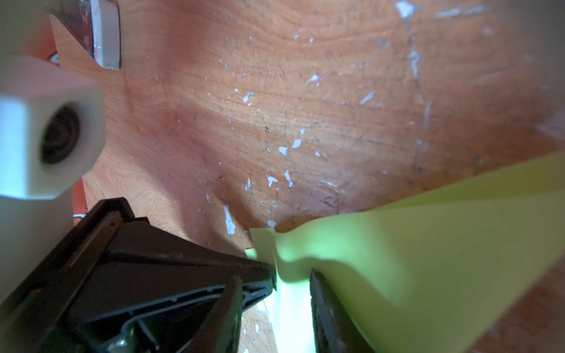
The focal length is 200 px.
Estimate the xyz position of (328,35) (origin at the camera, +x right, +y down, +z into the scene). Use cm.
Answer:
(1.9, -4.8, 7.4)

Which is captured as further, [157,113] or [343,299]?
[157,113]

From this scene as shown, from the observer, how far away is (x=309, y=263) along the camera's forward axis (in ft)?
0.322

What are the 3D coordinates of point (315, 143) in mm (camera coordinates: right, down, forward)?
(17, -12, 85)

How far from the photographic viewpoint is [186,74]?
133mm

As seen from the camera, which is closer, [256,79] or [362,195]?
[362,195]

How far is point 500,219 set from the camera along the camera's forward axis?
5.5 cm

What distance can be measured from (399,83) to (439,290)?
66 mm

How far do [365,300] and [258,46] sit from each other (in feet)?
0.382

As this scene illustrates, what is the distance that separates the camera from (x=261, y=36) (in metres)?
0.092

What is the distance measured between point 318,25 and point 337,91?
2.4 cm

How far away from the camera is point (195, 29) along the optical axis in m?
0.118

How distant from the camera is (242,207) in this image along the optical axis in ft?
0.401

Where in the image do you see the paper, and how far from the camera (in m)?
[428, 259], 0.067 m

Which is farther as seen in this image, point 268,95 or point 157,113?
point 157,113

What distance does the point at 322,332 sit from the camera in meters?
0.080

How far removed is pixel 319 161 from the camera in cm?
8.5

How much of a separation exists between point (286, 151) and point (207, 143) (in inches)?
2.49
